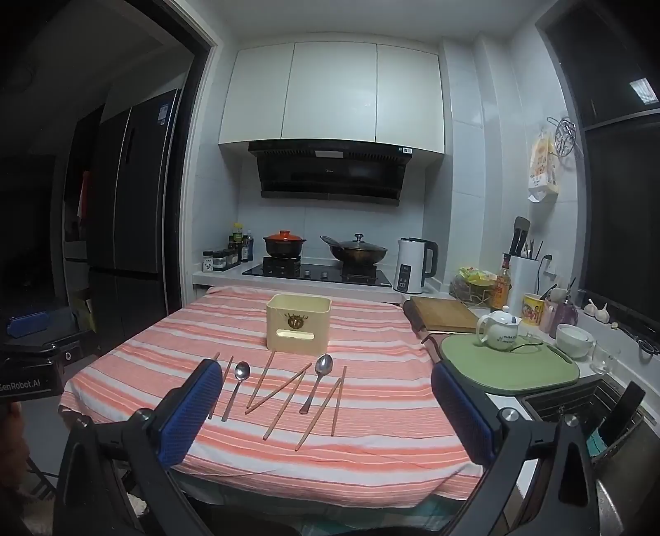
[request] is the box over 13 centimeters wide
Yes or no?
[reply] Yes.
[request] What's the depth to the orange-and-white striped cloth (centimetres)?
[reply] ~33.4 centimeters.
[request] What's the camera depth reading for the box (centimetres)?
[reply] ~62.1 centimeters.
